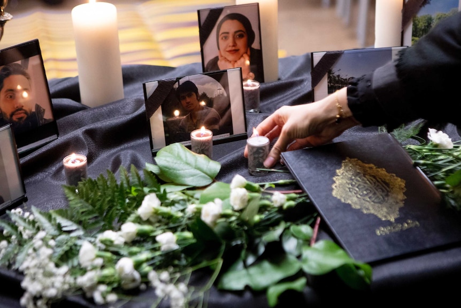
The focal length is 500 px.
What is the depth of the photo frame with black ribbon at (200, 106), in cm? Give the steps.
Endpoints: (146, 118), (244, 103)
Actual size ≈ 21.0 cm
Size in the image = √((244 − 146)² + (118 − 103)²) = 99 px
Distance = focal length × actual size / size in the image = 500 × 21.0 / 99 = 106.1 cm
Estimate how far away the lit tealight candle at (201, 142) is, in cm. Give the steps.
Endpoints: (202, 126), (202, 154)
Actual size ≈ 5.6 cm
Size in the image = 154 − 126 = 28 px
Distance = focal length × actual size / size in the image = 500 × 5.6 / 28 = 100.0 cm
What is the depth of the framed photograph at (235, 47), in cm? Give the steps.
Endpoints: (256, 3), (256, 80)
Actual size ≈ 20.2 cm
Size in the image = 80 − 3 = 77 px
Distance = focal length × actual size / size in the image = 500 × 20.2 / 77 = 131.2 cm
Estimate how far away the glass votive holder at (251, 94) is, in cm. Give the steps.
Endpoints: (251, 79), (252, 112)
Actual size ≈ 8.3 cm
Size in the image = √((252 − 251)² + (112 − 79)²) = 33 px
Distance = focal length × actual size / size in the image = 500 × 8.3 / 33 = 125.8 cm
